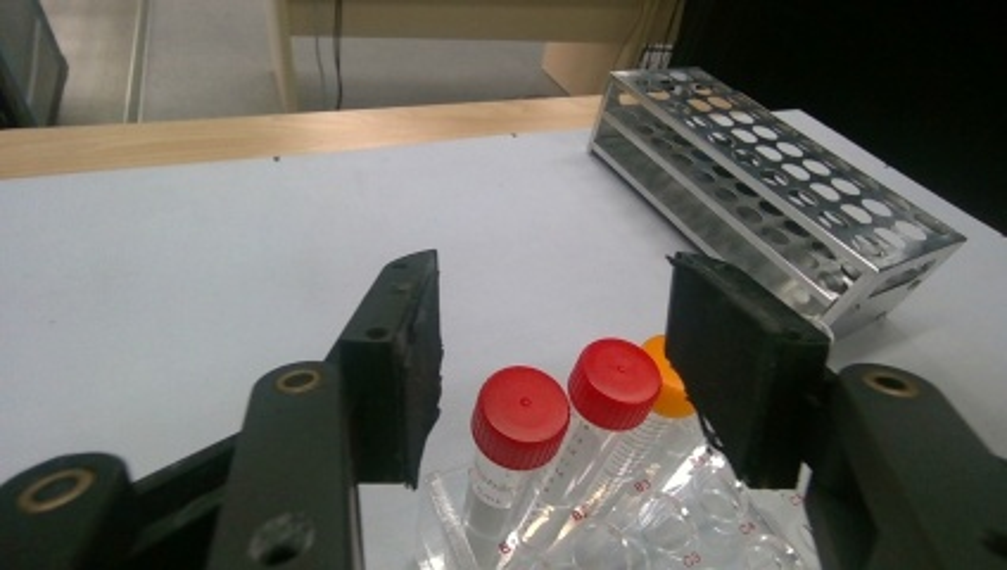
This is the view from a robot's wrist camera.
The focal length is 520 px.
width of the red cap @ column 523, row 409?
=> 1.9 centimeters
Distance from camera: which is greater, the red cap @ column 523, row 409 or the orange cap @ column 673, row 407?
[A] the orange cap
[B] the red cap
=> A
